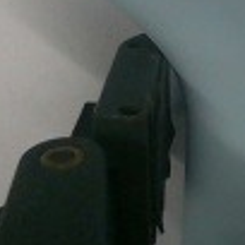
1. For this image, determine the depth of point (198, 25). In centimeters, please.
Roughly 8.9 cm from the viewpoint.
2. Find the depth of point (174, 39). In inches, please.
About 3.6 in.
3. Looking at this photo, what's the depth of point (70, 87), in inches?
Roughly 4.6 in from the viewpoint.
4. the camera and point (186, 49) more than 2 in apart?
Yes
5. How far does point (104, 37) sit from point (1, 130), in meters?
They're about 0.031 m apart.
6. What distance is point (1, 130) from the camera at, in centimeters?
Close to 12.0 cm.
